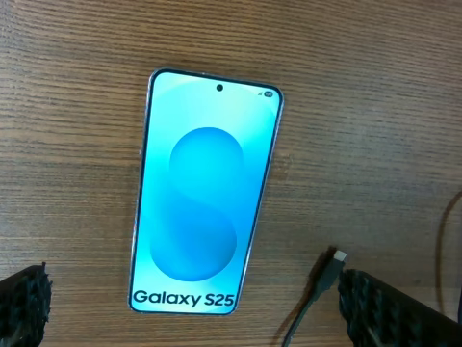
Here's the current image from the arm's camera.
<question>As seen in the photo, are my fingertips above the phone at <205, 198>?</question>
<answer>no</answer>
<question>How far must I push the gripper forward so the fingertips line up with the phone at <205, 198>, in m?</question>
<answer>0.081 meters</answer>
